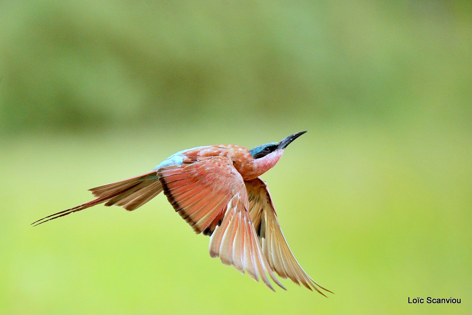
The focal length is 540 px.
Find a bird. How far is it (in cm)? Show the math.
Pixel: (218, 206)
Opposite edges: (95, 187), (329, 291)
Apparent size = sqrt((329 - 95)^2 + (291 - 187)^2) = 256 px
Actual size ≈ 28.0 cm
Depth = focal length * actual size / apparent size = 540 * 28.0 / 256 = 59.1 cm
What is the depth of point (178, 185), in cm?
58.0
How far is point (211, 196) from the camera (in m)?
0.582
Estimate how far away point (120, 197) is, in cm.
61.3
